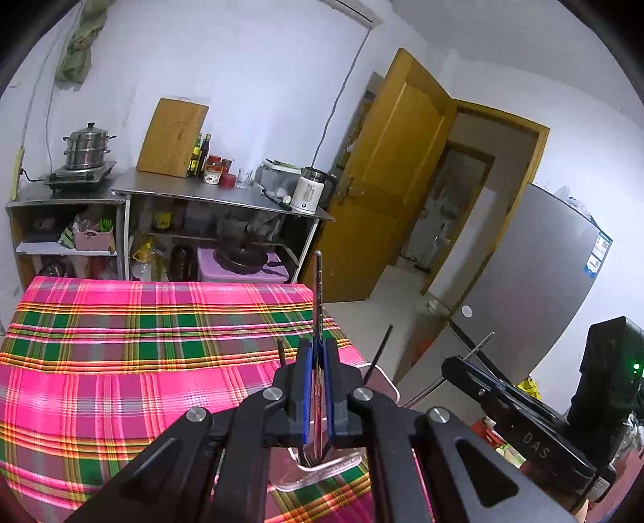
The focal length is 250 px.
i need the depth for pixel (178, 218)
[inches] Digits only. 49.6
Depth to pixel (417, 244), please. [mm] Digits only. 3675
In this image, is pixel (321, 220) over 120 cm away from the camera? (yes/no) Yes
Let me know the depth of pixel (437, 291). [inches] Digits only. 114.4
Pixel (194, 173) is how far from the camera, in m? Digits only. 1.216
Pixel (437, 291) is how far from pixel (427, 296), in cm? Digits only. 17.0
